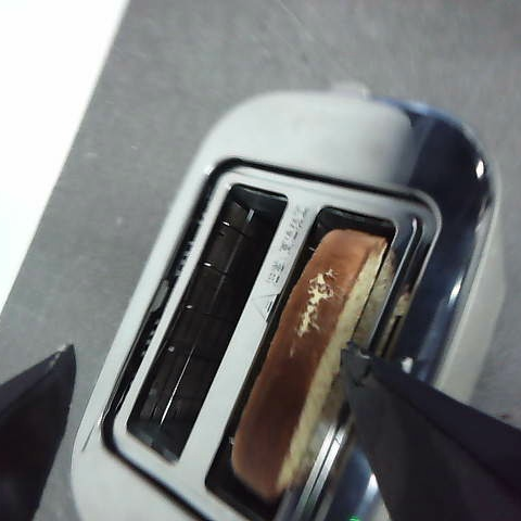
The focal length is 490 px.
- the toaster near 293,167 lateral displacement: 0.043 m right
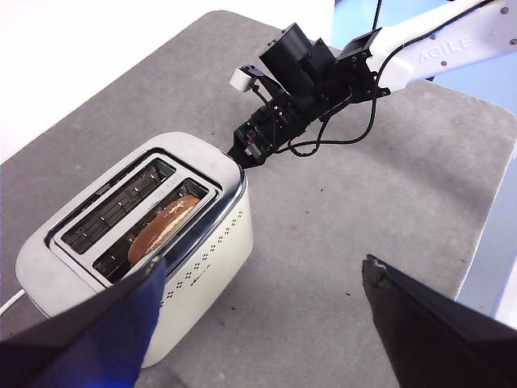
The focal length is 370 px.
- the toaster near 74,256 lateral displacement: 0.195 m left
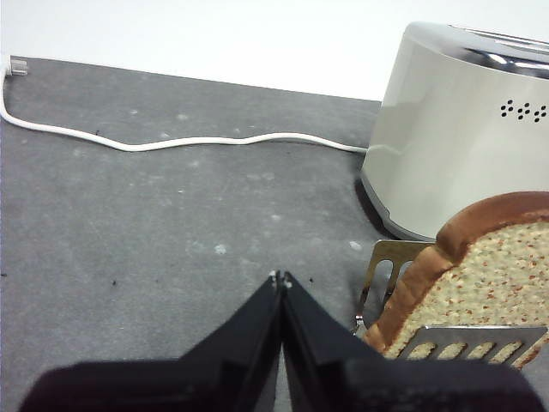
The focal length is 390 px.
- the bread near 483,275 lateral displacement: 0.092 m right
